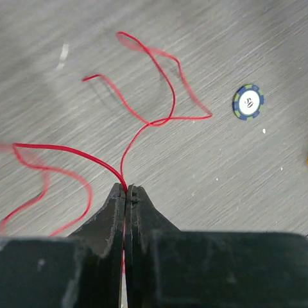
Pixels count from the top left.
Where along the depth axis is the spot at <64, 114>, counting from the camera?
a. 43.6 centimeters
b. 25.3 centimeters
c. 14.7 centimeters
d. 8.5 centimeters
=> b
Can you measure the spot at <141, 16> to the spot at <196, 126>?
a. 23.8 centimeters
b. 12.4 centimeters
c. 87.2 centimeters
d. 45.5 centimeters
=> b
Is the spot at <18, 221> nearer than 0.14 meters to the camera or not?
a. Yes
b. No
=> b
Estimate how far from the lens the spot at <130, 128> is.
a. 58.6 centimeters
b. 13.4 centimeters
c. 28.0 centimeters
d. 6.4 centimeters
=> c
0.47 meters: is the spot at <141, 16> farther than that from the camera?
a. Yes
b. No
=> b
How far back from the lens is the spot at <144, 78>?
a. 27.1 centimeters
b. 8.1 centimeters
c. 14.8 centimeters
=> a
